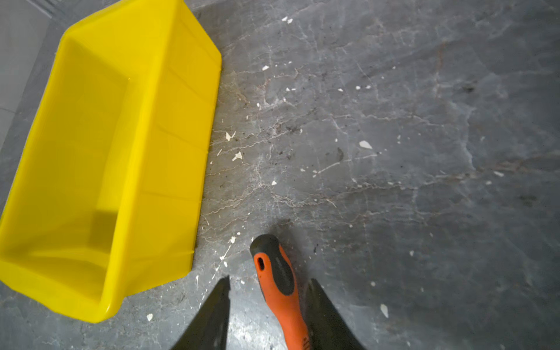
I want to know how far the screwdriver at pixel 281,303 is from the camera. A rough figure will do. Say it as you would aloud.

thirteen centimetres

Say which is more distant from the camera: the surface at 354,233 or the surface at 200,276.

the surface at 200,276

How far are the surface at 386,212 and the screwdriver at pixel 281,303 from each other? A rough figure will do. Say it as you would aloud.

nine centimetres

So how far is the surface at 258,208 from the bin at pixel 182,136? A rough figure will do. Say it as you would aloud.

nine centimetres

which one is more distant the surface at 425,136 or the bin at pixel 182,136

the bin at pixel 182,136

